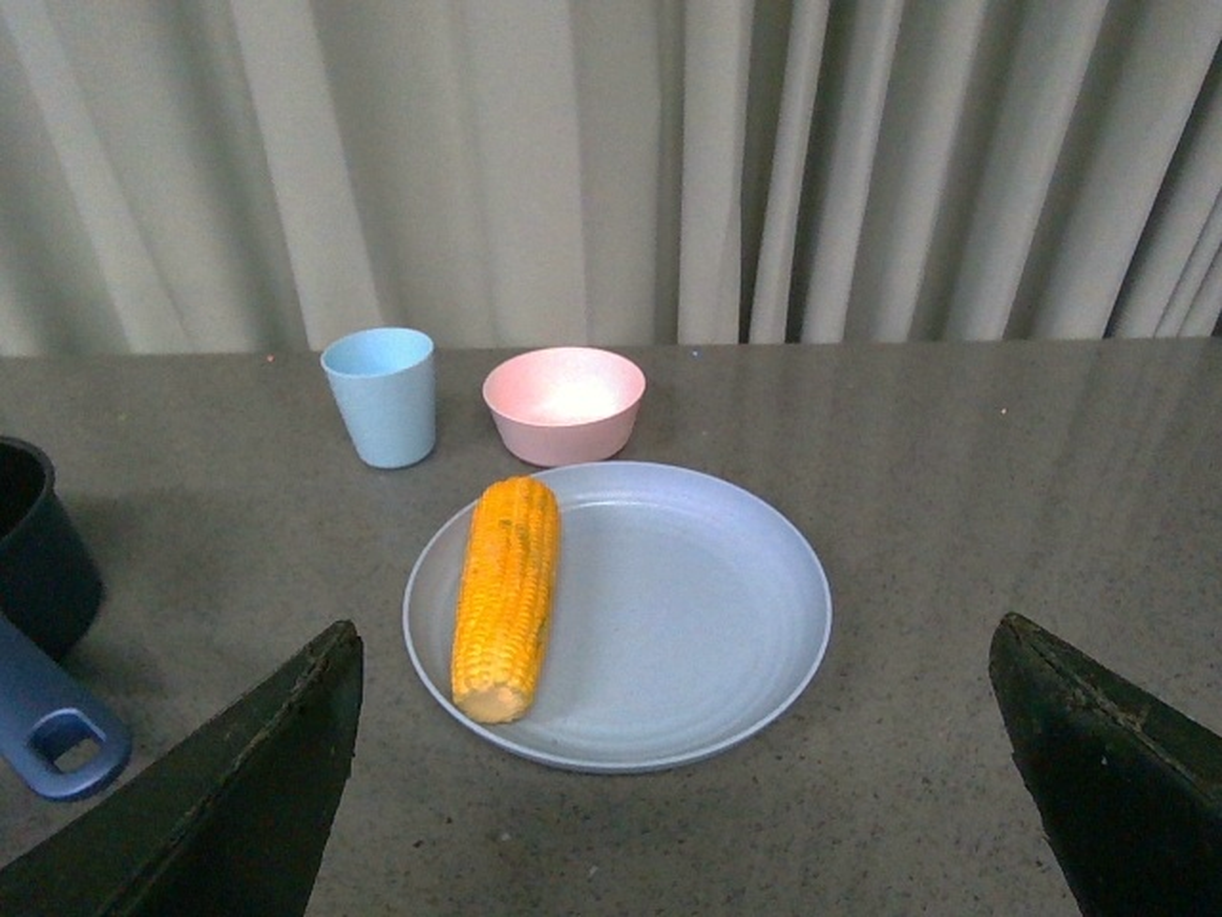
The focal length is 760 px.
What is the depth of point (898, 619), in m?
0.42
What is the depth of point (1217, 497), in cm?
51.4
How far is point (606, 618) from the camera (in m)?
0.42
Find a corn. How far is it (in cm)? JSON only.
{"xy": [503, 616], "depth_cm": 36.2}
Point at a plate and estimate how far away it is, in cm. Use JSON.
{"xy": [694, 600], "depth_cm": 42.8}
